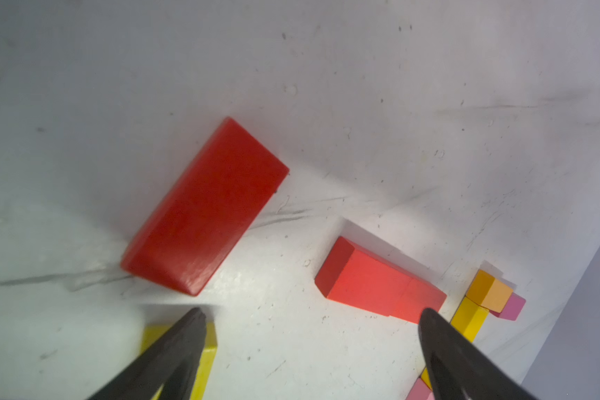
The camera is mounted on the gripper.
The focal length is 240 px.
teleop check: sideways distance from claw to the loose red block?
Left 39 mm

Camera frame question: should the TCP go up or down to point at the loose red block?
Up

